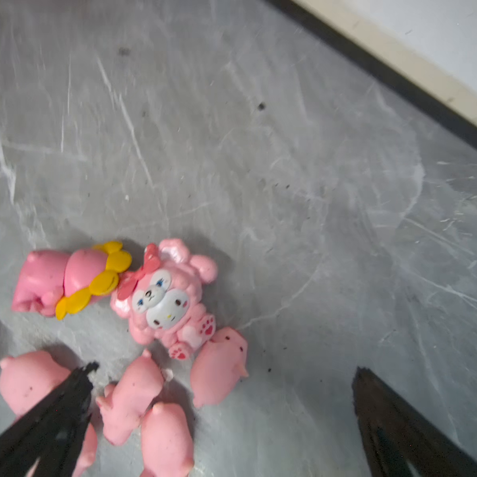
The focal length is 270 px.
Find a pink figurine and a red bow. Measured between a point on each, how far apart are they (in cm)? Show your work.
Pink figurine: pixel (157, 295), depth ≈ 16.3 cm
Red bow: pixel (152, 262), depth ≈ 16.8 cm
Difference across the image ≈ 1.9 cm
Depth difference = 16.8 - 16.3 = 0.5 cm
Straight-line distance = sqrt(difference across the image^2 + depth difference^2) = sqrt(1.9^2 + 0.5^2) = 2.0 cm
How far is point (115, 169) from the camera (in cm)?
22.0
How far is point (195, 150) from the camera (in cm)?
22.8
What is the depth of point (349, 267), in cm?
21.6
